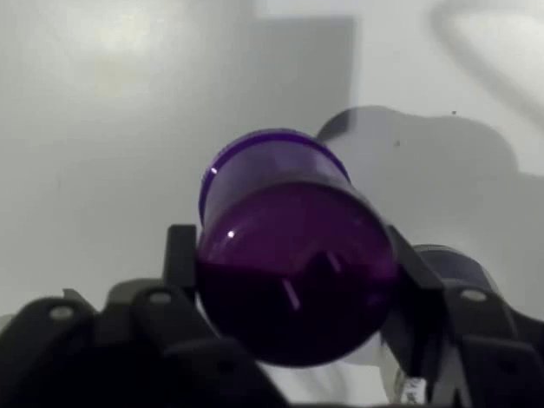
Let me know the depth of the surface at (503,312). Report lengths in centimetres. Around 13.1 cm.
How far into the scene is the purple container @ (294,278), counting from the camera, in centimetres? Around 14.0 cm.
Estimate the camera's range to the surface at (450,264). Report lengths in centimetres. Around 25.5 cm.
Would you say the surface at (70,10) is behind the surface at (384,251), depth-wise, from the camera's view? Yes.
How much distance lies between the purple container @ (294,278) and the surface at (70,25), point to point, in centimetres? Around 17.8 cm.
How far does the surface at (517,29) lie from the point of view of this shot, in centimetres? Around 24.7 cm.
